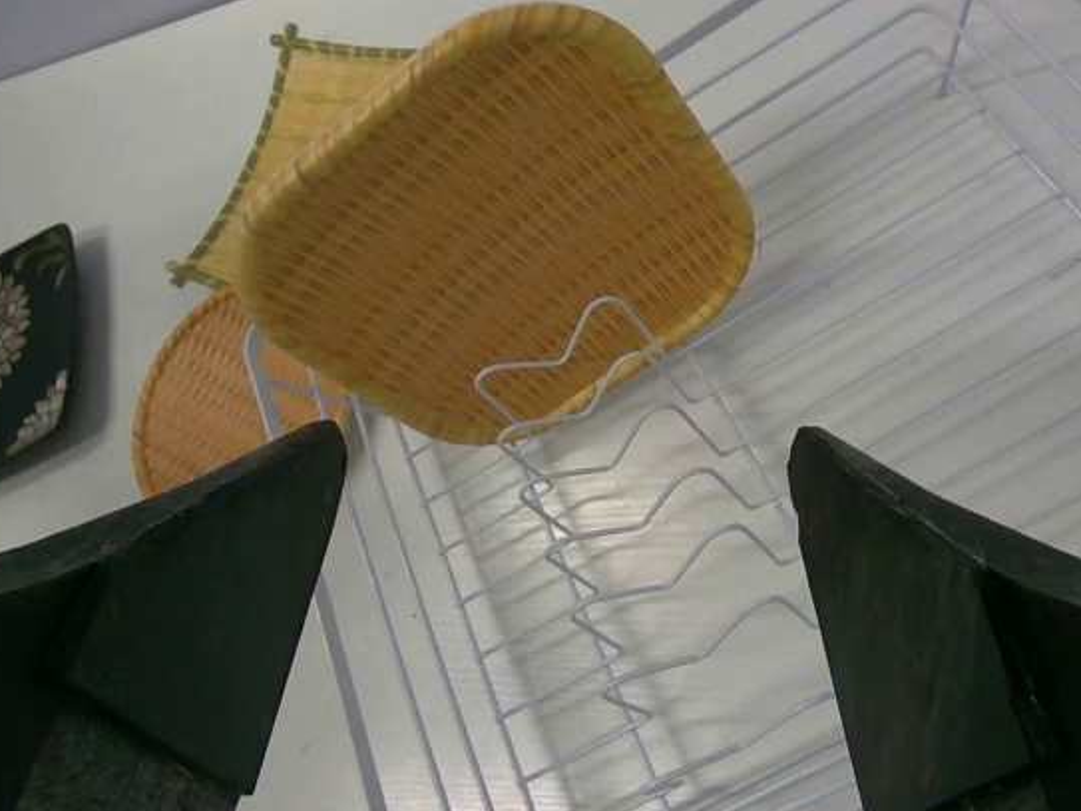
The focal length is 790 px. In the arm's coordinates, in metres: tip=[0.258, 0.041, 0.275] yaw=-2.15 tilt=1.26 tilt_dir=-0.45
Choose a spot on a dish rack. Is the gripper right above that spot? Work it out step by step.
Dish rack: pixel (568, 616)
Going straight down, the gripper lands at: (780, 563)
Gap right in the picture ≈ -0.110 m
Gap up in the picture ≈ -0.023 m
Picture right, in the arm's axes = (cos(yaw), sin(yaw)) = (cos(-2.15), sin(-2.15)) = (-0.547, -0.837)
Picture up, in the arm's axes = (-sin(yaw), cos(yaw)) = (0.837, -0.547)
Move = gap right × picture right + gap up × picture up = -0.110 × (-0.547, -0.837) + (-0.023) × (0.837, -0.547) = (0.041, 0.105) m
Goal = tip + move = (0.258, 0.041) + (0.041, 0.105) = (0.299, 0.146) m
Distance to move = √(0.041² + 0.105²) = 0.113 m
Lined up (within 0.02 m)? 0.113 ≥ 0.02, so no
